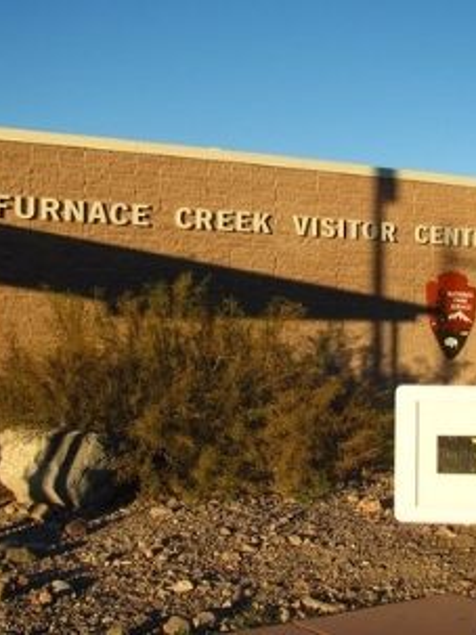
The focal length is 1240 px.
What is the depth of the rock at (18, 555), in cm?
931.2
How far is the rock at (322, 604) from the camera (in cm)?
829.7
